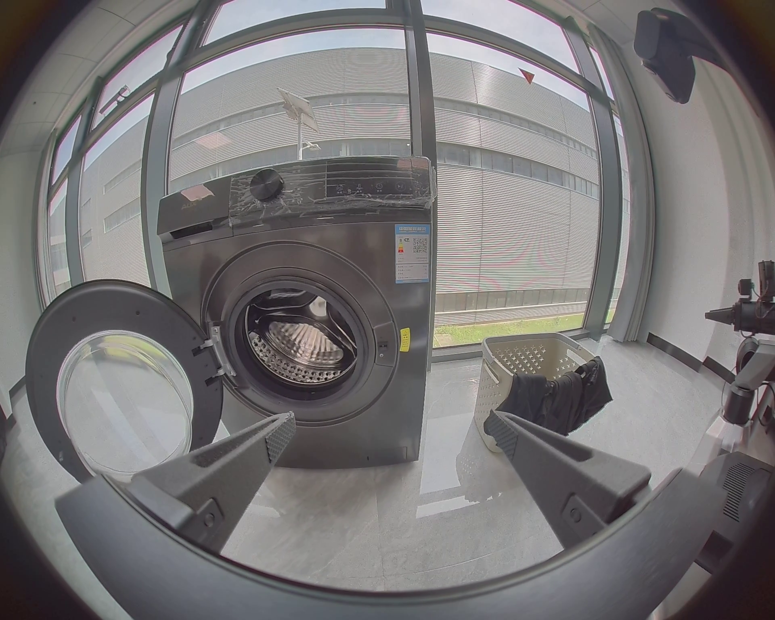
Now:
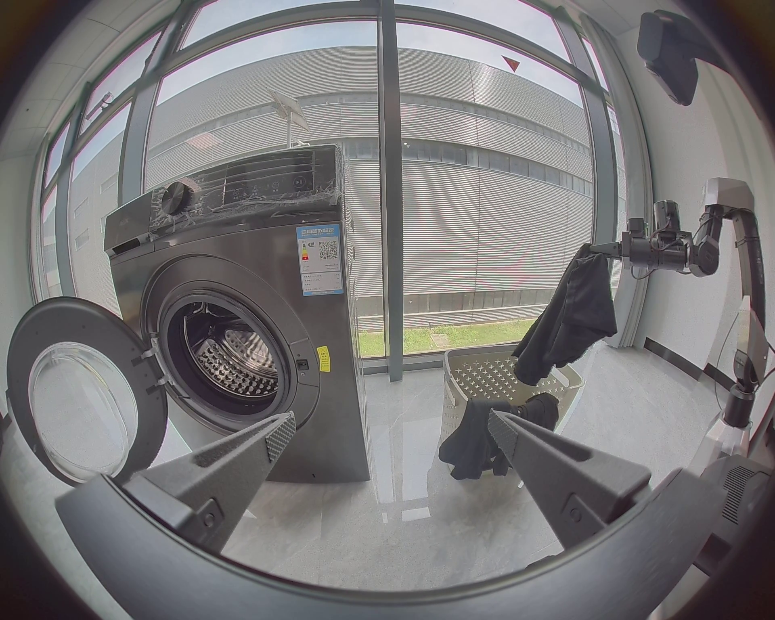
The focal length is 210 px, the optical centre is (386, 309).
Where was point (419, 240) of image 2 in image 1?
[447, 241]
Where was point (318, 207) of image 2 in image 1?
[414, 209]
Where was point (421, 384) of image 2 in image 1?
[448, 374]
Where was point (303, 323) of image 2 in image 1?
[391, 308]
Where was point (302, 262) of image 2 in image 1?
[398, 254]
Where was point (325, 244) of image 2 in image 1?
[418, 240]
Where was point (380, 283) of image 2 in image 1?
hidden
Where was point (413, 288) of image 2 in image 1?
[441, 284]
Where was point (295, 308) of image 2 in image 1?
[385, 294]
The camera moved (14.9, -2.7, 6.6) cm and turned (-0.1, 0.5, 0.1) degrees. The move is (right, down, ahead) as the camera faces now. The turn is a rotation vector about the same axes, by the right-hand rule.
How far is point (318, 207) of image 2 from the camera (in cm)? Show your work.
Same point in image 1: (414, 209)
Lens distortion: too large to triangulate
Depth by eye: about 28.5 cm
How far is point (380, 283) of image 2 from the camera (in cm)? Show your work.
Same point in image 1: hidden, so can't triangulate
Depth by eye: about 98.9 cm
